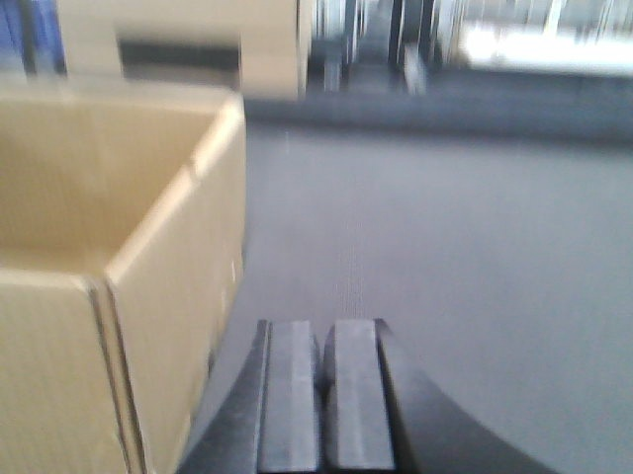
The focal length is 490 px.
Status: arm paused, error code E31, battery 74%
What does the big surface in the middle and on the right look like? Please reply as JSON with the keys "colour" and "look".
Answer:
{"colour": "dark grey", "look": "flat and mostly plain"}
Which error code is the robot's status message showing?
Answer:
Error code E31
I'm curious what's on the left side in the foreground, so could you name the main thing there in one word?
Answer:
Box
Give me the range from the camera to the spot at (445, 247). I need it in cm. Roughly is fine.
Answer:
64 centimeters
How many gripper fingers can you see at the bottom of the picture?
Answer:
There are two gripper fingers at the bottom.
